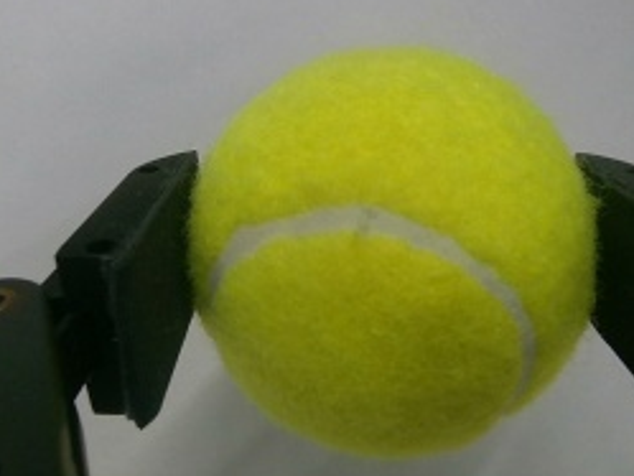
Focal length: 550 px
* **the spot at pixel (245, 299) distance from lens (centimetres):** 9
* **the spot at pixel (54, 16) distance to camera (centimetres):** 20
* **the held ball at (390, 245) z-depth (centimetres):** 7
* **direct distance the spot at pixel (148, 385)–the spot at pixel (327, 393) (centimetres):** 3
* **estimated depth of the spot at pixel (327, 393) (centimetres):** 8
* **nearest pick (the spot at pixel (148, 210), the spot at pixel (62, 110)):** spot at pixel (148, 210)
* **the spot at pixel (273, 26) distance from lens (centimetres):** 20
